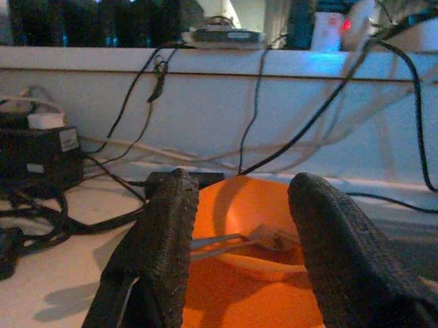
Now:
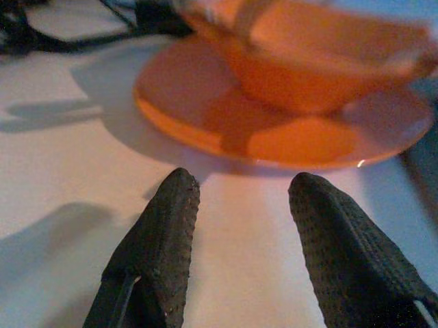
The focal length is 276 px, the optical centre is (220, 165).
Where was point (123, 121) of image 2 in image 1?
hidden
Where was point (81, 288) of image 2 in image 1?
out of view
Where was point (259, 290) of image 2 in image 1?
out of view
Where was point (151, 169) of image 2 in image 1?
out of view
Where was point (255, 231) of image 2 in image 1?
out of view
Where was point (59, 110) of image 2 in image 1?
[83, 293]
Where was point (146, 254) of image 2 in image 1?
on the gripper
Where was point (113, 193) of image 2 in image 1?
out of view
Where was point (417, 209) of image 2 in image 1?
out of view
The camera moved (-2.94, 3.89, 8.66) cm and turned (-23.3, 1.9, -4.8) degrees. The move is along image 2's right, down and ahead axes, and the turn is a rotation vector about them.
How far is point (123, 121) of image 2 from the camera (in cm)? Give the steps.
In image 1: hidden, so can't triangulate
Depth: about 19.6 cm
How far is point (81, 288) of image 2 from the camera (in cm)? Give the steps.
In image 1: out of view, so can't triangulate
Depth: about 11.2 cm
